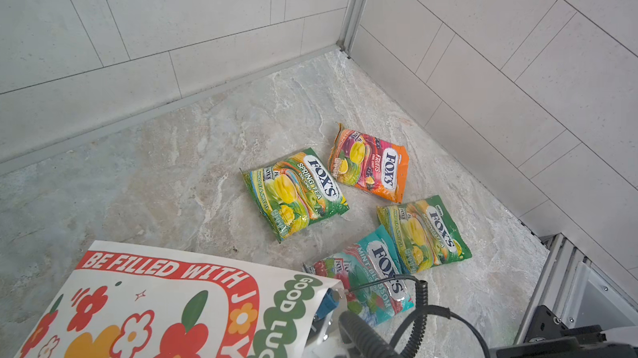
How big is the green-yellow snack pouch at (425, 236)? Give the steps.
Actual size ≈ 12.1 cm
Opposite edges: (408, 203), (439, 264)
Size in pixels = √((439 - 408)² + (264 - 203)²) = 68 px
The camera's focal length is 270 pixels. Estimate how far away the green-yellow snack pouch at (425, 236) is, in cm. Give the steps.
Distance = focal length × actual size / size in pixels = 270 × 12.1 / 68 = 48.0 cm
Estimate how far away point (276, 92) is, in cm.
58.1
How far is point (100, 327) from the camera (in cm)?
16.6
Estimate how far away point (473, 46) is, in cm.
57.8
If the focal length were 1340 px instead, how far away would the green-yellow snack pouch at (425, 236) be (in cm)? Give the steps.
Distance = focal length × actual size / size in pixels = 1340 × 12.1 / 68 = 238.4 cm
